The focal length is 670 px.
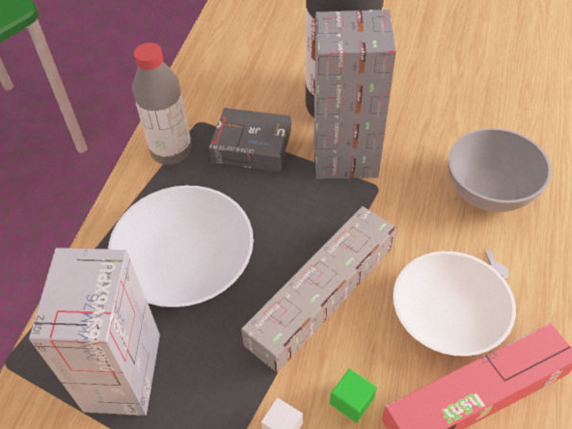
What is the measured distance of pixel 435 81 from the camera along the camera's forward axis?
91.0 centimetres

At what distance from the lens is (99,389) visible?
592mm

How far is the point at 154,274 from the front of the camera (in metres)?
0.731

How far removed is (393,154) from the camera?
2.735ft

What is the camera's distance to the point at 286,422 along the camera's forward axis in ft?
1.994

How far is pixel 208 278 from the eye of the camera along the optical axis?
727 millimetres

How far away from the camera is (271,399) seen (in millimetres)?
649

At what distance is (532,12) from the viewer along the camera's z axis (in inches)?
38.99

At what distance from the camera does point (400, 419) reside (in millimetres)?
598

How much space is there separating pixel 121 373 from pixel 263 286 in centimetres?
21.0

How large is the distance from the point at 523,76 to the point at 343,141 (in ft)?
1.017

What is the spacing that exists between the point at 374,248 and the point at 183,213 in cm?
22.6

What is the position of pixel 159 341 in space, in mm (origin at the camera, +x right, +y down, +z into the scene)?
(-132, 133, 687)

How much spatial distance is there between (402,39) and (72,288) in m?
0.628

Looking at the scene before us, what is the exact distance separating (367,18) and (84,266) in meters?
0.376

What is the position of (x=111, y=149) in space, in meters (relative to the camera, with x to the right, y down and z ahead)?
(-0.481, -0.178, 1.811)

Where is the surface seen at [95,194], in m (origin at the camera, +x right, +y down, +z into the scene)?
(-0.498, -0.053, 1.718)

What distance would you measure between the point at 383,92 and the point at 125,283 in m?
0.332
